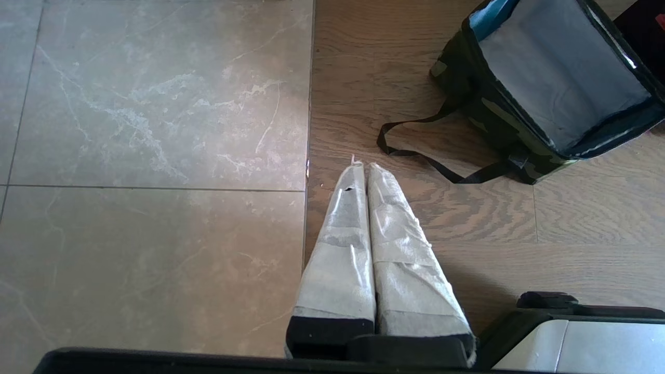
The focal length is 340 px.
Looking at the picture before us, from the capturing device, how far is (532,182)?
0.628 m

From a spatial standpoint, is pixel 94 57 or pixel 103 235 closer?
pixel 103 235

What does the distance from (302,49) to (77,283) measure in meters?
0.654

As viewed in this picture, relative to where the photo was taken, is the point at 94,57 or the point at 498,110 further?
the point at 94,57

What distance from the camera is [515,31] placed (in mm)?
680

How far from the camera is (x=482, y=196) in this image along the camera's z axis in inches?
25.49

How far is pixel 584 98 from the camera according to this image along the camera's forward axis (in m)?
0.638

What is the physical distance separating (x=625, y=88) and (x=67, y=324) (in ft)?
3.510

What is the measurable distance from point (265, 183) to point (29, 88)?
22.35 inches

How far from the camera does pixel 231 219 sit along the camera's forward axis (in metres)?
0.654

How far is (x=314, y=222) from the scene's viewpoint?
0.649 meters

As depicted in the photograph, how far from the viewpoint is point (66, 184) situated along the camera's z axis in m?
0.691

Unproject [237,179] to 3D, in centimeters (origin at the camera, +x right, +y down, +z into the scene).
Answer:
(-18.2, -2.0, 67.1)

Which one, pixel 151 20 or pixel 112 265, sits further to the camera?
pixel 151 20

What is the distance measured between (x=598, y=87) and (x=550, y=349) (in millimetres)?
467

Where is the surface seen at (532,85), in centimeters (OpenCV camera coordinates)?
(41.3, -21.1, 67.3)

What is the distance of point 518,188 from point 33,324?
0.967 m

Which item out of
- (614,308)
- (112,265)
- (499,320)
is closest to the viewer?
(614,308)

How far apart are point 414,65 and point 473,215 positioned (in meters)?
0.333

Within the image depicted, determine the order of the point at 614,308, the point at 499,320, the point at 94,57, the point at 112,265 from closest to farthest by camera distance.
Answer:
1. the point at 614,308
2. the point at 499,320
3. the point at 112,265
4. the point at 94,57

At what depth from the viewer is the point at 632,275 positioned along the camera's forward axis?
0.608 metres

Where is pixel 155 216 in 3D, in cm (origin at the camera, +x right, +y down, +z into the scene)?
(-34.1, 5.3, 66.4)

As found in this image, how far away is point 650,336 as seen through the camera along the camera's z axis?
40.6cm
